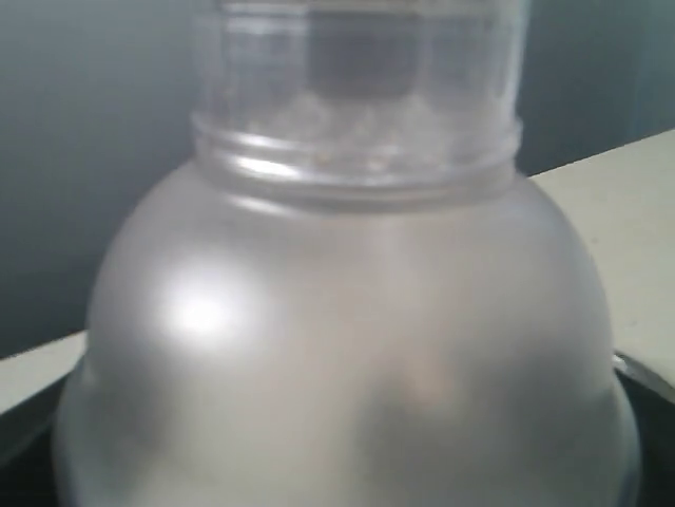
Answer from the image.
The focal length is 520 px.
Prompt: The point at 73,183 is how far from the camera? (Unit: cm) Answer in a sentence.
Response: In camera coordinates, the point at 73,183 has a depth of 81.2 centimetres.

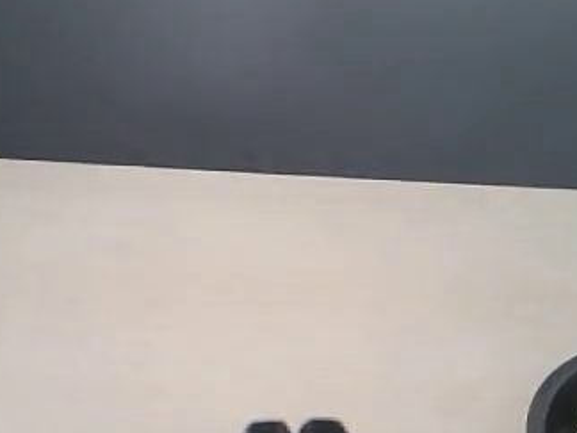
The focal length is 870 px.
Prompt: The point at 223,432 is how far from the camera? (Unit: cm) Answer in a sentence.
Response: In camera coordinates, the point at 223,432 has a depth of 46.2 centimetres.

